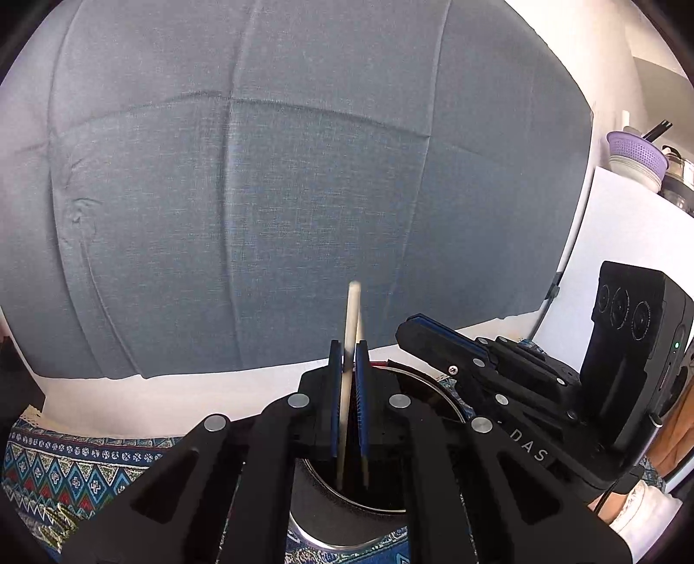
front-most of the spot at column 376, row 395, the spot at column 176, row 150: The spot at column 376, row 395.
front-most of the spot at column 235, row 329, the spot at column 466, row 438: The spot at column 466, row 438.
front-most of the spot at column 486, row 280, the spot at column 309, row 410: The spot at column 309, row 410.
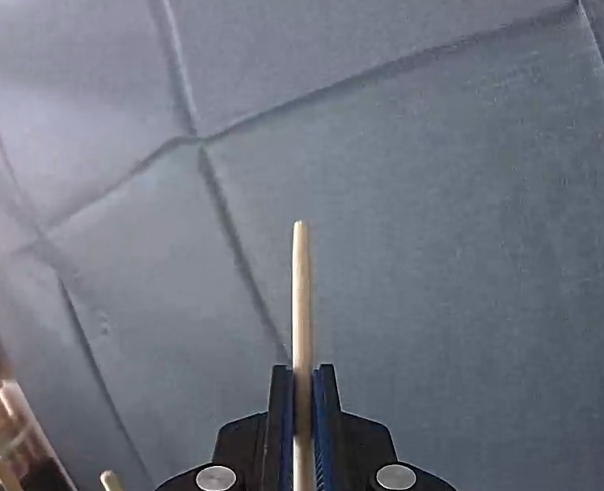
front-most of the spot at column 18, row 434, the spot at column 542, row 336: The spot at column 542, row 336.
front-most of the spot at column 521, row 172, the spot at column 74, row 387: The spot at column 521, row 172.
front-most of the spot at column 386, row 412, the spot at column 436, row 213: The spot at column 436, row 213.
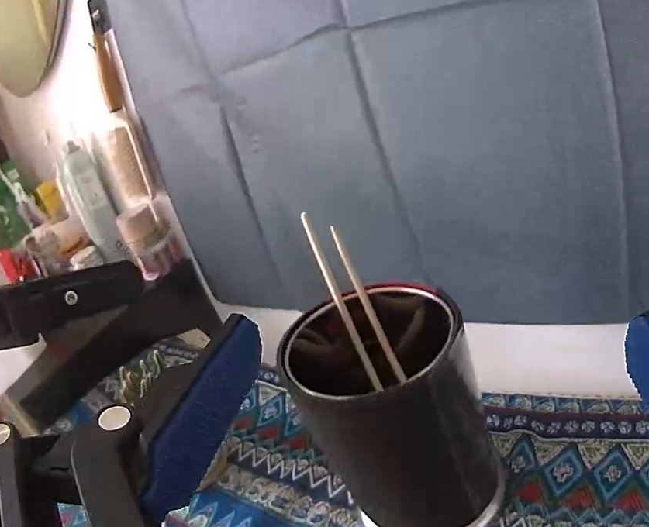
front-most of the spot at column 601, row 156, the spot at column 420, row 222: The spot at column 601, row 156.
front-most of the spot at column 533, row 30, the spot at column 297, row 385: The spot at column 297, row 385.
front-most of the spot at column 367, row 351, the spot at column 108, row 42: The spot at column 367, row 351.
